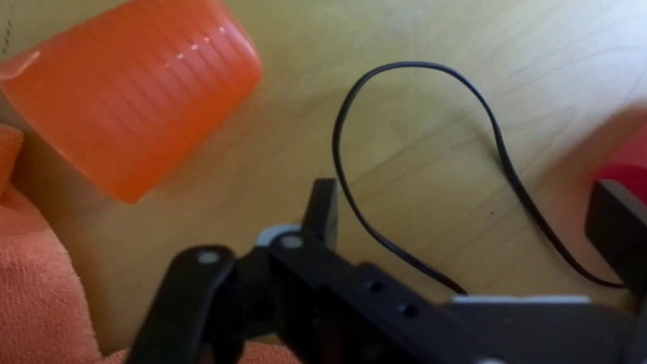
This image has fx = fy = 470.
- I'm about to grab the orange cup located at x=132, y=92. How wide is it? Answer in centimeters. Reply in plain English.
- The real-world width of the orange cup located at x=132, y=92 is close to 8.6 cm.
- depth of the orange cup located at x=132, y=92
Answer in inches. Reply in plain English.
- The orange cup located at x=132, y=92 lies at roughly 7.1 in from the camera.
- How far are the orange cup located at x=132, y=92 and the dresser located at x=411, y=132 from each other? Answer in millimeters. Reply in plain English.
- Taking depth into account, the orange cup located at x=132, y=92 and the dresser located at x=411, y=132 are 142 mm apart.
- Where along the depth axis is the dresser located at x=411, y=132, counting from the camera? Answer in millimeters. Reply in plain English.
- The depth of the dresser located at x=411, y=132 is 262 mm.
